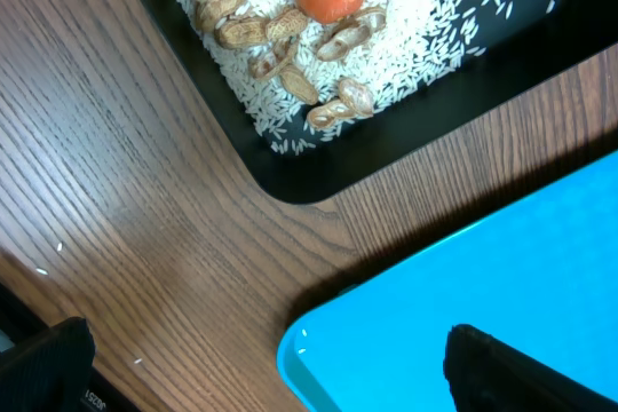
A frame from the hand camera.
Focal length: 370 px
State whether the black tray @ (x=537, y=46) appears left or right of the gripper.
right
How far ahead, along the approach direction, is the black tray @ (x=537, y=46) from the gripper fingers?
11.6 centimeters
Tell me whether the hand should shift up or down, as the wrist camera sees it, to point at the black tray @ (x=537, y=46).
up
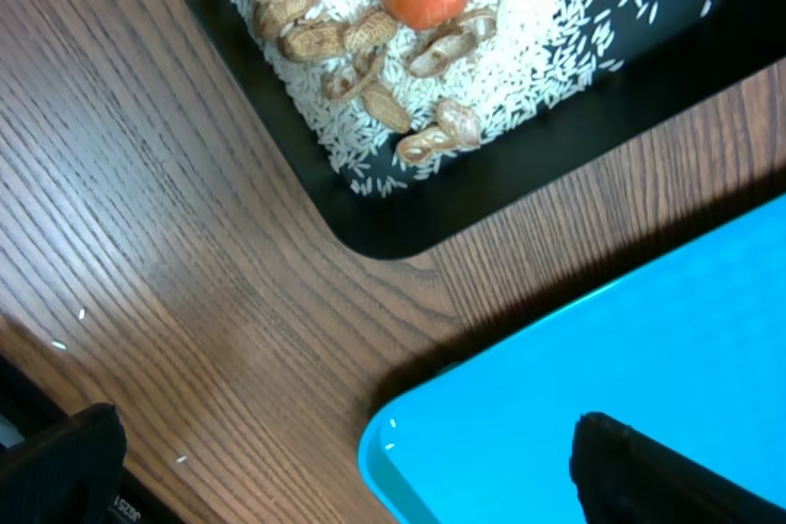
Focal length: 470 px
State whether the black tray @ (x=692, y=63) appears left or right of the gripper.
right
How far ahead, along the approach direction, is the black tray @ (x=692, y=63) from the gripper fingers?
11.3 centimeters
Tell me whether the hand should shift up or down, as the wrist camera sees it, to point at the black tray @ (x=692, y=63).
up
